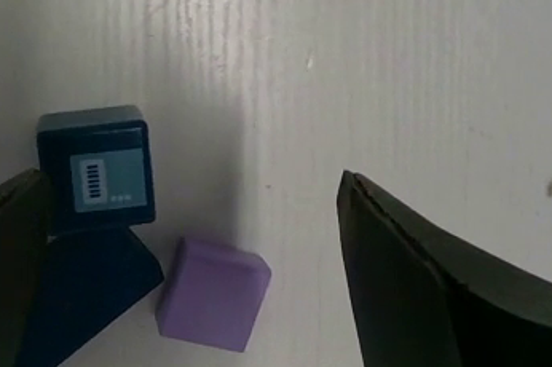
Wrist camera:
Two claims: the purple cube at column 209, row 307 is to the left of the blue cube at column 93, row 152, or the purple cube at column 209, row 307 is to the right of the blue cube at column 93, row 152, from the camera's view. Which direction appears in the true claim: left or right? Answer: Right
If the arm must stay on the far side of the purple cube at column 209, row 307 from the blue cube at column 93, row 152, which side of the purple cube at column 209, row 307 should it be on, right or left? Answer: Right
